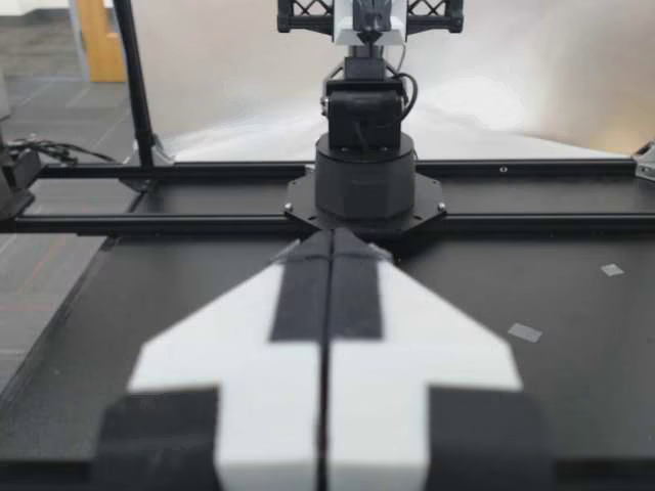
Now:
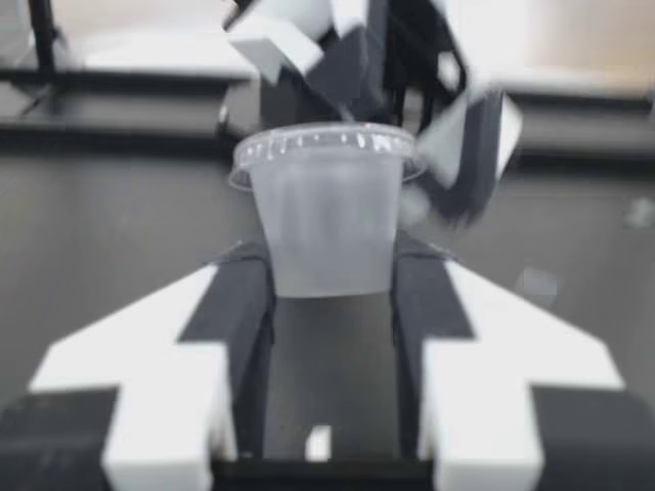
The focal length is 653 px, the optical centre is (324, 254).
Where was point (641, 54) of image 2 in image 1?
[629, 117]
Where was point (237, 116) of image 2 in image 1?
[298, 207]
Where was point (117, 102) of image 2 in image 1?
[203, 192]
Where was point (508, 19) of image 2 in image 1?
[513, 96]
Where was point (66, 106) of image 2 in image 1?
[163, 198]
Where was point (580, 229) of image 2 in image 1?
[561, 285]
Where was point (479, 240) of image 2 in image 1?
[482, 299]
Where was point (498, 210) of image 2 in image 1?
[499, 272]
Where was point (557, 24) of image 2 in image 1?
[555, 97]
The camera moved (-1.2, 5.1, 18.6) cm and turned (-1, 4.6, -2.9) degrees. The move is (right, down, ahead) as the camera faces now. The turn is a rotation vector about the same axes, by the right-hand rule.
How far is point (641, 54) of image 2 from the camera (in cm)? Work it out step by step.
Match in image 1: (629, 117)
Lens distortion: small
Corrected for the turn = (629, 117) rotated by (1, -4.6, 2.9) degrees = (575, 124)
Parallax in y = 124 - 54 = 70 px
Pixels from centre = 124 - 254 = -130 px
Depth = (focal length * move down - pixels from centre * move ahead) / parallax = (653 * 5.1 - (-130) * 18.6) / 70 = (3330.3 - (-2418)) / 70 = 5748.3 / 70 = 82.1 cm
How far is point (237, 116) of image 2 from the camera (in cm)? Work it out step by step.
Match in image 1: (298, 207)
Lens distortion: small
Corrected for the turn = (298, 207) rotated by (1, -4.6, 2.9) degrees = (248, 193)
Parallax in y = 193 - 116 = 77 px
Pixels from centre = 193 - 254 = -61 px
Depth = (focal length * move down - pixels from centre * move ahead) / parallax = (653 * 5.1 - (-61) * 18.6) / 77 = (3330.3 - (-1134.6)) / 77 = 4464.9 / 77 = 58.0 cm
